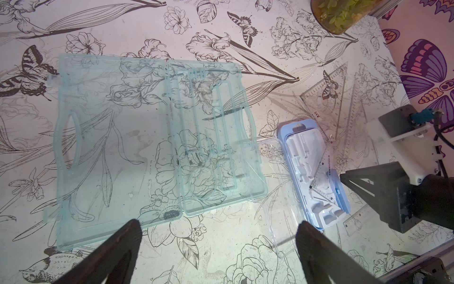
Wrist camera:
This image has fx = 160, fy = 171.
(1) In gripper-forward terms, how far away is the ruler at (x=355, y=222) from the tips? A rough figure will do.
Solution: About 16cm, forward only.
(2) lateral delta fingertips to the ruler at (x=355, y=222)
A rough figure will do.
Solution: Around 29cm right.
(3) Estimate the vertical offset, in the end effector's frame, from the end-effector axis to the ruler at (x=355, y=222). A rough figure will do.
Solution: It's 21cm down in the gripper's frame.
